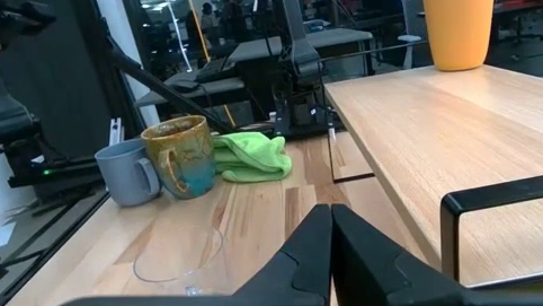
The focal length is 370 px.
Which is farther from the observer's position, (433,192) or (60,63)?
(60,63)

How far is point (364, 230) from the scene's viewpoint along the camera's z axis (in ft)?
0.274

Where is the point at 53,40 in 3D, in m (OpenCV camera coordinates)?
(-1.666, -0.865, 2.943)

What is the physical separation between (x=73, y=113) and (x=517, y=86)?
3301 millimetres

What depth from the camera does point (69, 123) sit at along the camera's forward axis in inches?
120.96

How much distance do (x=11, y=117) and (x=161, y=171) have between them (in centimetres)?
49.8

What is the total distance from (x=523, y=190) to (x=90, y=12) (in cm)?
82.4

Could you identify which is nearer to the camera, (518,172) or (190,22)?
(518,172)

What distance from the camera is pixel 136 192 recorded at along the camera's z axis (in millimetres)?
610

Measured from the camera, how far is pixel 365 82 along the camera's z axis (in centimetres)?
46.5

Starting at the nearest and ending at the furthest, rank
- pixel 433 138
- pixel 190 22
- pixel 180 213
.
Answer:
pixel 433 138
pixel 180 213
pixel 190 22

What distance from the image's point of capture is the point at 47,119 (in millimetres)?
2984

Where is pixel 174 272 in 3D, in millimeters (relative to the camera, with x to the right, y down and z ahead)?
(-111, 137, 430)

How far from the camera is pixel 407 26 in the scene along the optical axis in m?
3.456

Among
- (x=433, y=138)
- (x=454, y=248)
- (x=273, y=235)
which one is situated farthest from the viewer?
(x=273, y=235)

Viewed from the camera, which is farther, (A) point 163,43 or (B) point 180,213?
(A) point 163,43

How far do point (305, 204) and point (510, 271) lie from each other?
1.286 ft

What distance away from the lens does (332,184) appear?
559mm

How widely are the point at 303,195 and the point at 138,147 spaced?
0.318m

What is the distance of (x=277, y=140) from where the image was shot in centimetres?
67.3

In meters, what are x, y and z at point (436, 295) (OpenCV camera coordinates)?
(0.026, 0.023, 0.056)

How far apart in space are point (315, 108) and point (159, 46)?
3.794 meters

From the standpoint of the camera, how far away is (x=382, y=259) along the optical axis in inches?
2.72
